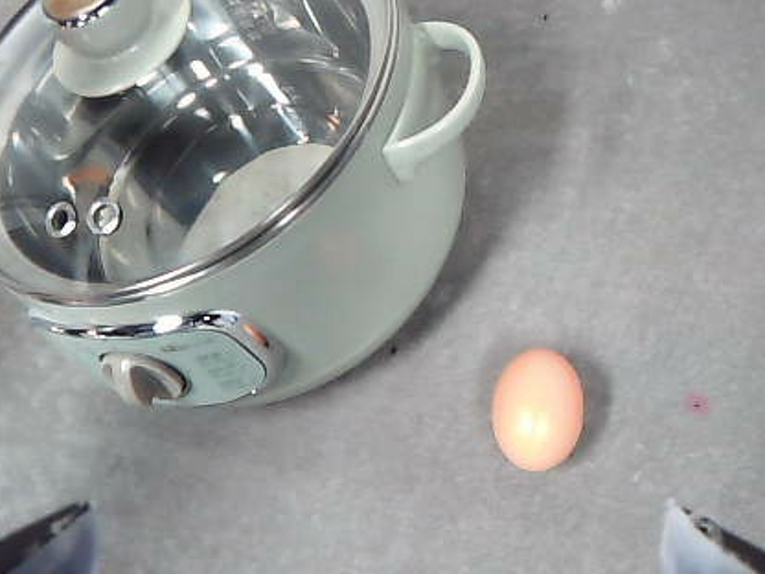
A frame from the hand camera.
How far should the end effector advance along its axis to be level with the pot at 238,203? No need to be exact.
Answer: About 38 centimetres.
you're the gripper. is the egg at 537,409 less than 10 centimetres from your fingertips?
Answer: No.
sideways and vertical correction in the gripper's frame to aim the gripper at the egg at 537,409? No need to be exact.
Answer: Right: 6 centimetres / down: 8 centimetres.
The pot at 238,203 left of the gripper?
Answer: Yes.
